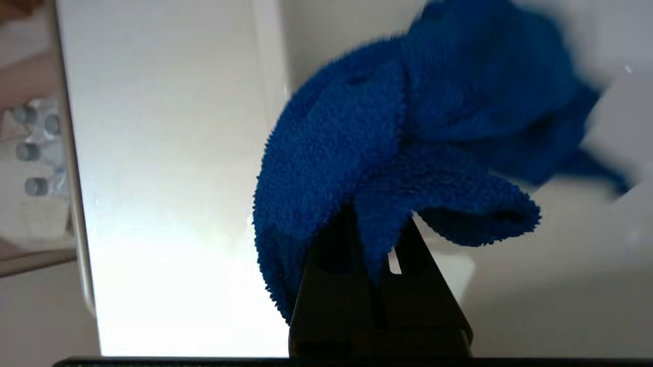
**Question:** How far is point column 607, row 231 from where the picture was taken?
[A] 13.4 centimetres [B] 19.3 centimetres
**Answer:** [B]

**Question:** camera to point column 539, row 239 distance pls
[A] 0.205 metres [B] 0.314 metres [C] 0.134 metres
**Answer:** [A]

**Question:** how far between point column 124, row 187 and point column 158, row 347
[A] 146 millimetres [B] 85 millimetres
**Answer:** [A]

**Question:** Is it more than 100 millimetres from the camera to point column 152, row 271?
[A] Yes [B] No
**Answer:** [A]

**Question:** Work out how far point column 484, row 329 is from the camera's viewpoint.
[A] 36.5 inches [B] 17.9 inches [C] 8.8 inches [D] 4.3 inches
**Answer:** [C]

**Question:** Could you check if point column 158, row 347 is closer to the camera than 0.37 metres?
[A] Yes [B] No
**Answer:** [A]

